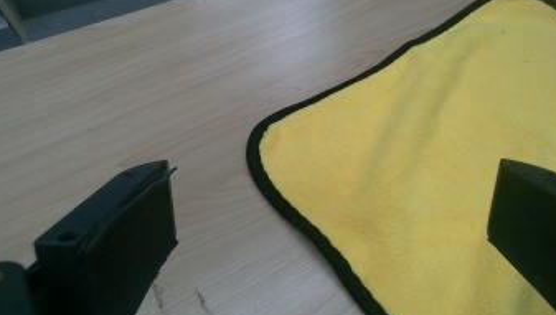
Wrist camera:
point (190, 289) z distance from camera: 210 millimeters
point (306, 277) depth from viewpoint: 215 millimeters
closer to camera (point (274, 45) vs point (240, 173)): Point (240, 173)
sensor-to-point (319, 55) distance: 336 millimeters
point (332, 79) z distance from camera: 316 millimeters
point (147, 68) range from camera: 322 millimeters
